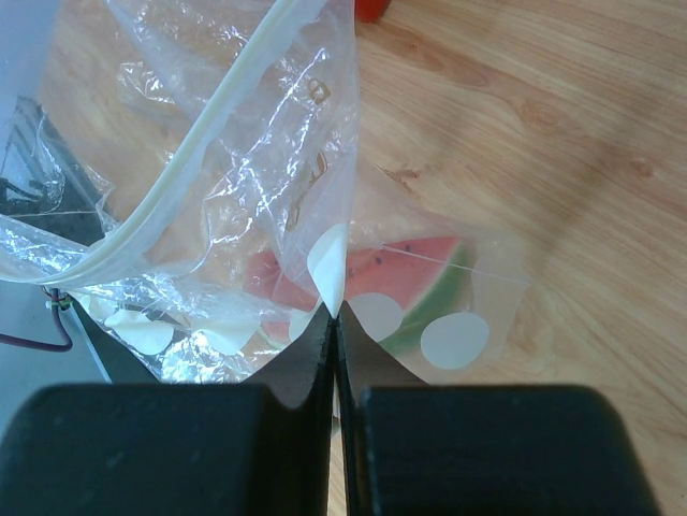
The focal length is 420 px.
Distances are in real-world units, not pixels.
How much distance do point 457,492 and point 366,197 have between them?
0.752 ft

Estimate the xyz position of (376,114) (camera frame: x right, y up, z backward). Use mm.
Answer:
(22, 85, -248)

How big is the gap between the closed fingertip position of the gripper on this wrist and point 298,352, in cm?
5.2

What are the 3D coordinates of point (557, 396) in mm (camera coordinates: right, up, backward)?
(17, -11, -33)

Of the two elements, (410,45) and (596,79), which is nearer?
(596,79)

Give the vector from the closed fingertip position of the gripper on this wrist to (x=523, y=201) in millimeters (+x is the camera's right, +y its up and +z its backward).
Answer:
(89, 46, -48)

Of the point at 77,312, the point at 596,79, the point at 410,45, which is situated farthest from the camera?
the point at 77,312

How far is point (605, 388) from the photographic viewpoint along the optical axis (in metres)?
0.17

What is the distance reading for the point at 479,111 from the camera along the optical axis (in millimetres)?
211

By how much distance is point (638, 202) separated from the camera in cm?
17.0

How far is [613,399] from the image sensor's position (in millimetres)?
173

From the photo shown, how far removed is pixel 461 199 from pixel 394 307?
0.07 m

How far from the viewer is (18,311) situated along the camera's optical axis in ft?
2.04

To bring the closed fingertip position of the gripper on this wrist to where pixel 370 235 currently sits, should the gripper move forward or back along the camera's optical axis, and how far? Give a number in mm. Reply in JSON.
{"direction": "forward", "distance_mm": 98}

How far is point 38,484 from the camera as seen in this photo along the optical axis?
1.14 inches

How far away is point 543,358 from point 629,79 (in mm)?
126

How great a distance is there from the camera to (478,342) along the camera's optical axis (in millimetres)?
209

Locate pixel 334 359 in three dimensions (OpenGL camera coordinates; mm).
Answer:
(-1, -25, -101)

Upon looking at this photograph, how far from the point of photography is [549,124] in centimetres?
19.1

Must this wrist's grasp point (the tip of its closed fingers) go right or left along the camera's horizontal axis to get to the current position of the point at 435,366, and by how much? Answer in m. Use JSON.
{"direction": "right", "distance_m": 0.052}

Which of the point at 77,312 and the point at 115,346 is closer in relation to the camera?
the point at 115,346

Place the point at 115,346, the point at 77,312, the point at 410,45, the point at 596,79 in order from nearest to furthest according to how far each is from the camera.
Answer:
the point at 596,79, the point at 410,45, the point at 115,346, the point at 77,312

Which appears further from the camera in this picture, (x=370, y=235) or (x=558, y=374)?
(x=370, y=235)

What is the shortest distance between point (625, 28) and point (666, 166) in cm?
6.2

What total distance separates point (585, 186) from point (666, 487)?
0.12m

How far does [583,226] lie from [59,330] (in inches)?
22.09

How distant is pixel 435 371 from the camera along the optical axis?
222mm
